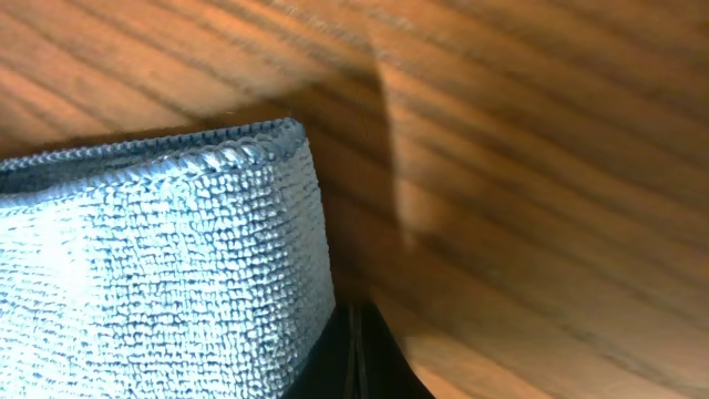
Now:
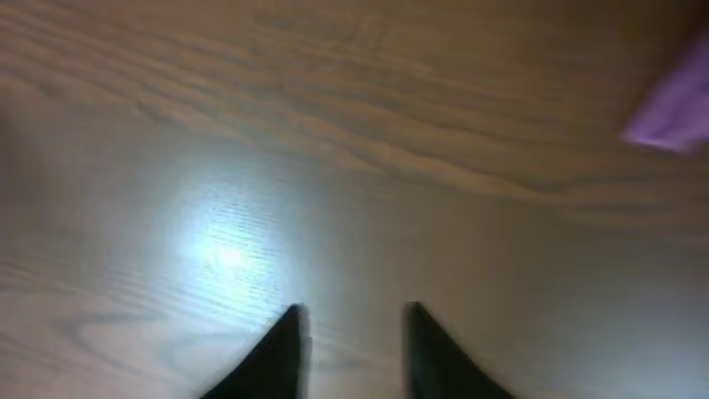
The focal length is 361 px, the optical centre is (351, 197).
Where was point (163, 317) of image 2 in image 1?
out of view
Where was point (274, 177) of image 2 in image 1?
out of view
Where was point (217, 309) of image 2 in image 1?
out of view
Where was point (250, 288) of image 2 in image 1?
out of view
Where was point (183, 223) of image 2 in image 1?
out of view
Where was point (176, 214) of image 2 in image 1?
out of view
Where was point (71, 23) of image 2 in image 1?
out of view
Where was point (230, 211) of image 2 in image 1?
out of view
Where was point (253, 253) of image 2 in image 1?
out of view
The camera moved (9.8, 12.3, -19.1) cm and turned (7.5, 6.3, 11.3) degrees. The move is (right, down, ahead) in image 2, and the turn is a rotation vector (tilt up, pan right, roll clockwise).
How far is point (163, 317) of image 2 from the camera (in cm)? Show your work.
Same point in image 1: out of view, so can't triangulate
Depth ≈ 33.8 cm
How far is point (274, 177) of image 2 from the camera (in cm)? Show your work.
Same point in image 1: out of view, so can't triangulate
Depth ≈ 29.8 cm
